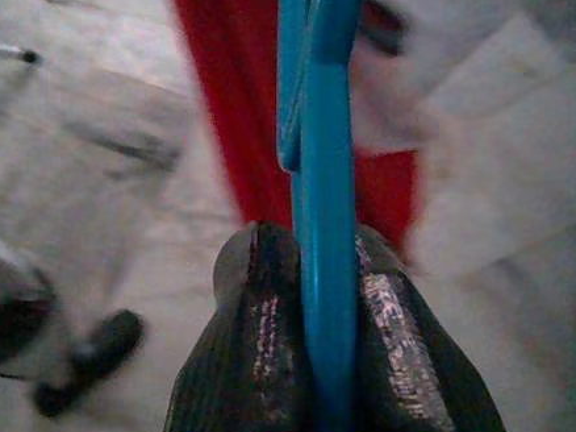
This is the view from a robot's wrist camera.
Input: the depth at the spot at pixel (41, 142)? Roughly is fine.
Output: 91 centimetres
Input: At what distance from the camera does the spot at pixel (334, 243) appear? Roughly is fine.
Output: 7 centimetres
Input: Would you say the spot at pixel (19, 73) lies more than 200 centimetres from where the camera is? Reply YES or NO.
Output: NO
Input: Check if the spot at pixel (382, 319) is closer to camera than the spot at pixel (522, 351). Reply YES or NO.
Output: YES
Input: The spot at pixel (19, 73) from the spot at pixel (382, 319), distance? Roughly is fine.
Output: 109 centimetres
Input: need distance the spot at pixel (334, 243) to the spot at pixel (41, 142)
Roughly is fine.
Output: 96 centimetres
